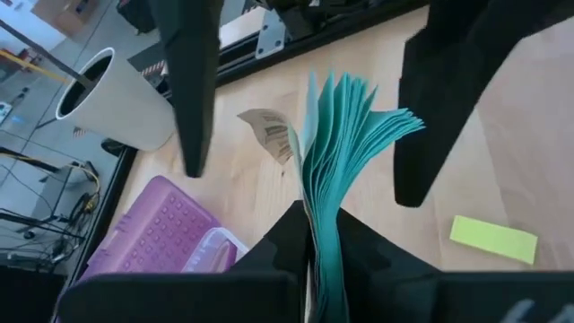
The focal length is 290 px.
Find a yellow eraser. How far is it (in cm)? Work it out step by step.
Pixel: (508, 242)
Endpoints: (490, 251), (498, 225)
Size in pixels = sqrt((498 - 490)**2 + (251 - 225)**2) = 27 px
Actual size ~ 1.9 cm
Depth = focal length * actual size / size in pixels = 290 * 1.9 / 27 = 20.4 cm
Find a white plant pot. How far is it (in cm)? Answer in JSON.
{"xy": [124, 111], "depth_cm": 43.6}
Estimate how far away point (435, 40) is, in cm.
9.8
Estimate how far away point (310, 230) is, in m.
0.081
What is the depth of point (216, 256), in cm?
28.7
